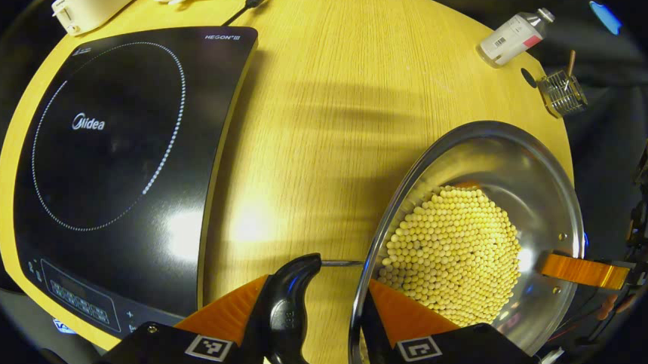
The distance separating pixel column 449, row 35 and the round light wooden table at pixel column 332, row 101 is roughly 27.2 centimeters.
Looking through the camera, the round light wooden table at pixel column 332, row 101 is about 21.8 centimeters away.
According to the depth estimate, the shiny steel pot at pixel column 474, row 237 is 17.6 centimeters from the camera.
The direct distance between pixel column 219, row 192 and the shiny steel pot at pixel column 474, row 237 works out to 22.3 centimeters.
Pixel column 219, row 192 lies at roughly 18.5 centimeters from the camera.
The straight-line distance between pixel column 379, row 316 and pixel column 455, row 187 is 14.1 centimeters.
